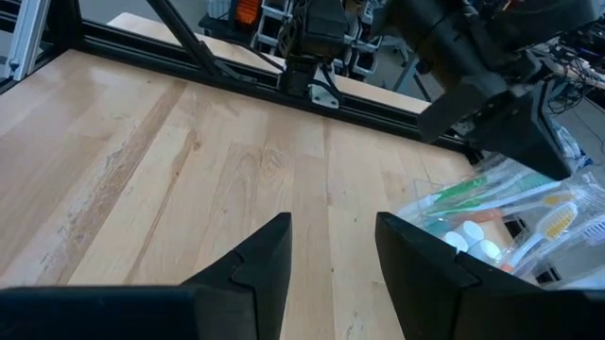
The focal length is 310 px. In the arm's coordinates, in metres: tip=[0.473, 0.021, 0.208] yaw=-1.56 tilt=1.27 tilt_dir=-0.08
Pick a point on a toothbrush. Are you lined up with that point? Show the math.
Toothbrush: pixel (555, 222)
Spot straight below the gripper: below the picture
Error right in the picture ≈ 0.197 m
Error up in the picture ≈ 0.081 m
Picture right, in the arm's axes = (cos(yaw), sin(yaw)) = (cos(-1.56), sin(-1.56)) = (0.011, -1.000)
Picture up, in the arm's axes = (-sin(yaw), cos(yaw)) = (1.000, 0.011)
Move = error right * picture right + error up * picture up = 0.197 * (0.011, -1.000) + 0.081 * (1.000, 0.011) = (0.083, -0.196) m
New position = tip + move = (0.473, 0.021) + (0.083, -0.196) = (0.556, -0.175) m
Distance to move = sqrt(0.083^2 + (-0.196)^2) = 0.213 m
Lined up (within 0.02 m)? 0.213 >= 0.02, so no
